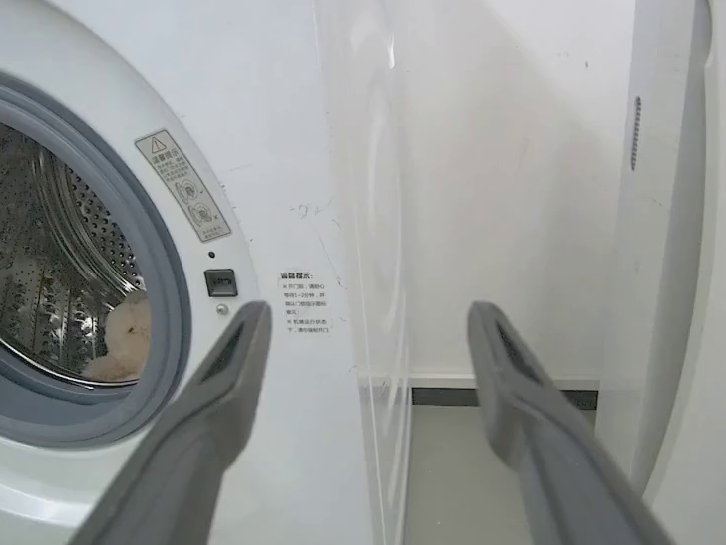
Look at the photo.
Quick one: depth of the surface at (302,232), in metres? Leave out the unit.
0.320
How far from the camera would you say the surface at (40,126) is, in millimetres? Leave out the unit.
337
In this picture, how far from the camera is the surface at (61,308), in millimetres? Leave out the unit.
637
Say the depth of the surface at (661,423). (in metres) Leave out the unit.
0.557
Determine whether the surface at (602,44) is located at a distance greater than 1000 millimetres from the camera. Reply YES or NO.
NO
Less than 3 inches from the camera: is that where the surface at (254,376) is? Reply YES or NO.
NO
